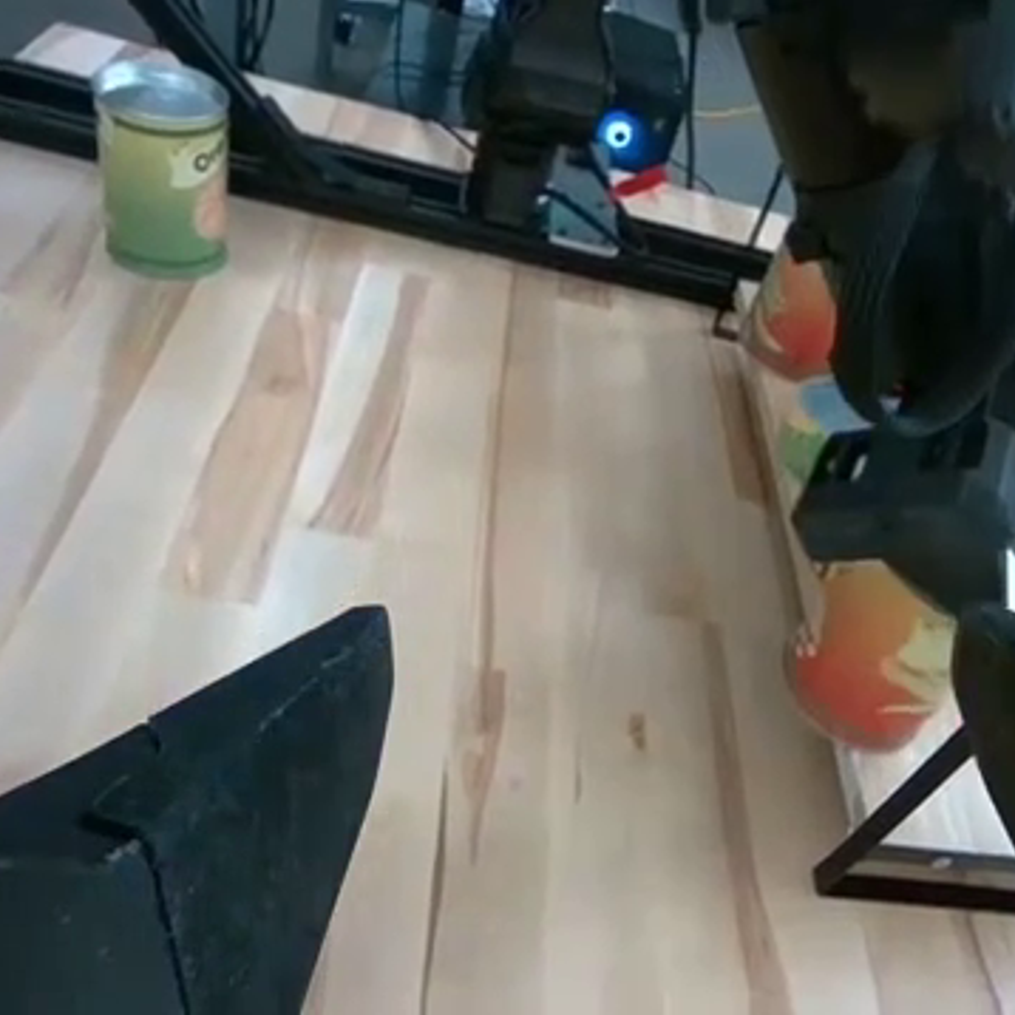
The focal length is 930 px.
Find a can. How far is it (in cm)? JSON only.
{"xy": [165, 106], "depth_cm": 48.8}
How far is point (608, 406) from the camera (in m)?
0.574
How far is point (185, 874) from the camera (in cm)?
6.3
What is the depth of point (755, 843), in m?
0.391
